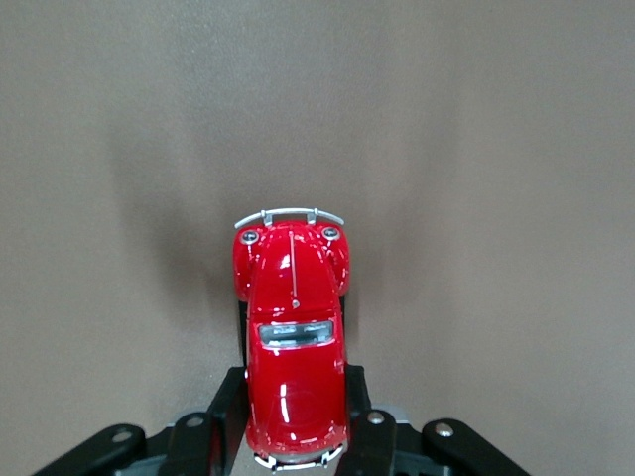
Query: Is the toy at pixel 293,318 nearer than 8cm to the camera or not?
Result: no
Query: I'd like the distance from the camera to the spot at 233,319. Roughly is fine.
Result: approximately 16cm
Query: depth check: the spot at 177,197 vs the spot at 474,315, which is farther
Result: the spot at 474,315
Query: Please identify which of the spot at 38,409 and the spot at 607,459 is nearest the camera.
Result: the spot at 38,409
